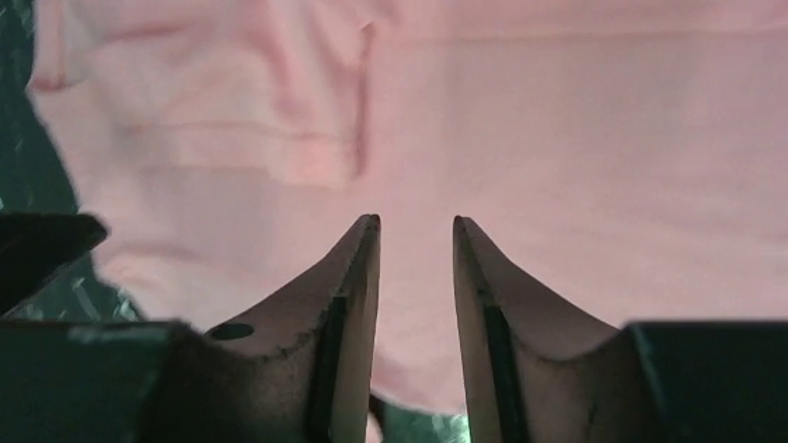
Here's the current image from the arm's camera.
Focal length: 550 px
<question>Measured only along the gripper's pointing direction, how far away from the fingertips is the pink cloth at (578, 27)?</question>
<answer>8.9 cm</answer>
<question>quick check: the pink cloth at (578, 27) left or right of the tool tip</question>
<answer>right</answer>
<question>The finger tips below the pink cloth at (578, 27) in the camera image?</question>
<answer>yes</answer>
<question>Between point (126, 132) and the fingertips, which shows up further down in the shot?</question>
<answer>the fingertips</answer>
